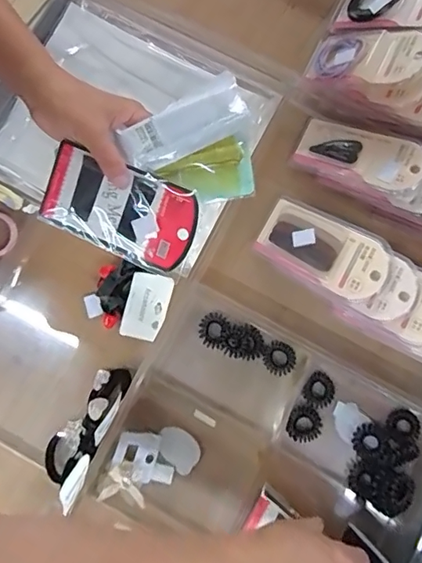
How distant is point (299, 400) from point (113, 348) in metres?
0.20

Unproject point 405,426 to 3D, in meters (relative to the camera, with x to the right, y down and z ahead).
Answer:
(0.199, 0.139, 0.510)

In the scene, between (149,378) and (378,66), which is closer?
(378,66)

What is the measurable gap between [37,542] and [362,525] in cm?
31.6

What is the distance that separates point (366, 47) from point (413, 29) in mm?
48

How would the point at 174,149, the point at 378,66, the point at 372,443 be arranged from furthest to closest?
the point at 372,443 > the point at 378,66 > the point at 174,149

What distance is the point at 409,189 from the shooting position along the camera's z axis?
446 millimetres

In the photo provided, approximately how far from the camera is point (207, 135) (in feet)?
1.23

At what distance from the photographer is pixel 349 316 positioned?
491 millimetres

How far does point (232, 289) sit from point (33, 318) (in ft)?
0.72

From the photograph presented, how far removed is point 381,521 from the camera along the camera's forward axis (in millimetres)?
508

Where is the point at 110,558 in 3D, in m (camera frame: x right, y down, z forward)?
(-0.061, 0.166, 0.344)

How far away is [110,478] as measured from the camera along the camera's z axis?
19.77 inches

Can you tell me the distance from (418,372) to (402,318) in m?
0.09

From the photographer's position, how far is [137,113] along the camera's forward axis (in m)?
0.39

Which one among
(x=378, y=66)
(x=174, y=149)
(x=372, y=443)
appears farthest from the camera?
(x=372, y=443)

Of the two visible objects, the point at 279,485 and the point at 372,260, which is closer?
the point at 372,260

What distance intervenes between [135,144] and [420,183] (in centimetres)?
27.9

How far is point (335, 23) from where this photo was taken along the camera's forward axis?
494 mm

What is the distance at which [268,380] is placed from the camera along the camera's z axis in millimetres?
517

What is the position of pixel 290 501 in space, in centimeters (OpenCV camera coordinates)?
(8.0, 20.5, 51.4)

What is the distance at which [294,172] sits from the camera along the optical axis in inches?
20.69

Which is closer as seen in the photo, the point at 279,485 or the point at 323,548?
the point at 323,548
